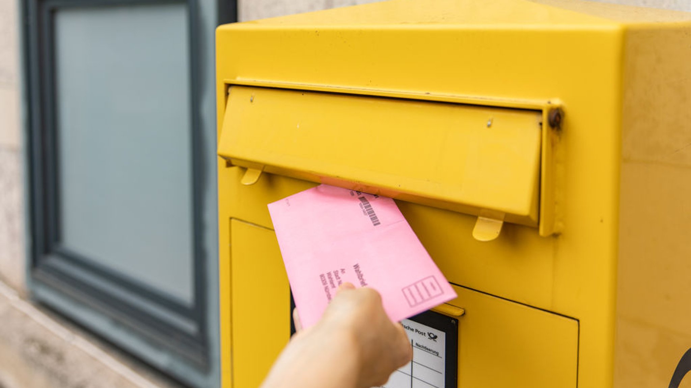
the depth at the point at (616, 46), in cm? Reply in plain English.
67.0 cm.
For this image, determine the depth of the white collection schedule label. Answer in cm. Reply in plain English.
Somewhere near 81.4 cm.
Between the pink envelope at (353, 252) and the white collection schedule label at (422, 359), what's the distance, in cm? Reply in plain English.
That's roughly 12.0 cm.
